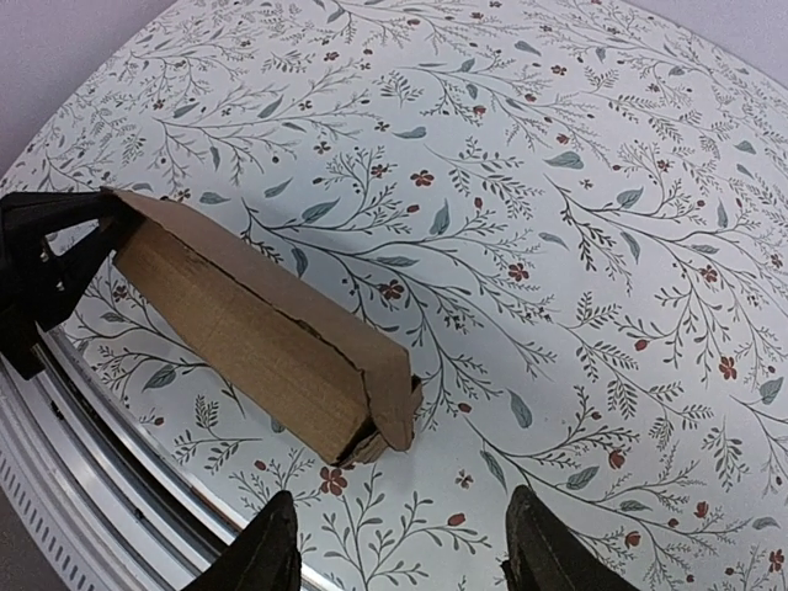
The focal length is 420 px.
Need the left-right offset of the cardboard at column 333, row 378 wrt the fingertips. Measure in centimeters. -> 2.6 centimeters left
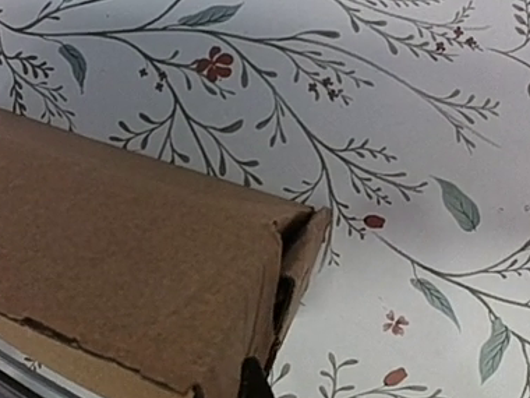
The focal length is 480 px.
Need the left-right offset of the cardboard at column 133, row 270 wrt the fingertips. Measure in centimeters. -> 2.1 centimeters left
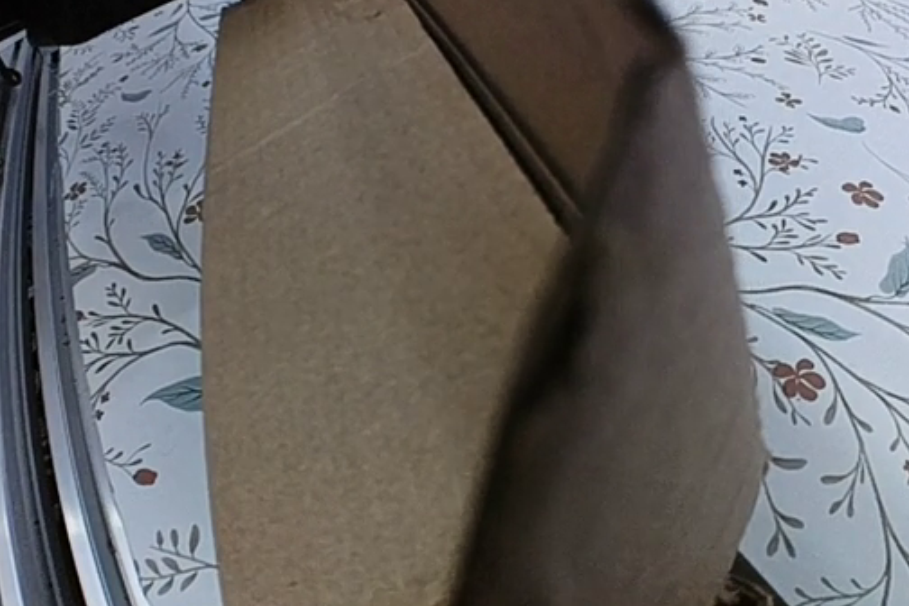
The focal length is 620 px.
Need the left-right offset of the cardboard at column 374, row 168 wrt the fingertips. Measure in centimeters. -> 1.9 centimeters left
